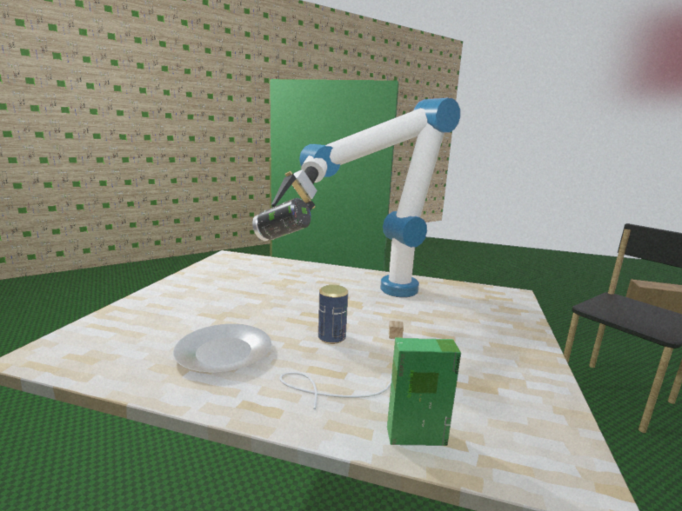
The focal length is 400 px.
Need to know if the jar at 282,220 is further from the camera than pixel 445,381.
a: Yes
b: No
a

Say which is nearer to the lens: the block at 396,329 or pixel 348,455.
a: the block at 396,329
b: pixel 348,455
b

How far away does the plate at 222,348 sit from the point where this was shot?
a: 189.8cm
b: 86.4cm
b

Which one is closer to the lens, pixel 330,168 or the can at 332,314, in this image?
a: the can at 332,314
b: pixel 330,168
a

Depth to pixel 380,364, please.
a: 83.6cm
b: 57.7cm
a

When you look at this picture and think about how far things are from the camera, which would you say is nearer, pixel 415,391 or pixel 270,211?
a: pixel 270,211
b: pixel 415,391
b

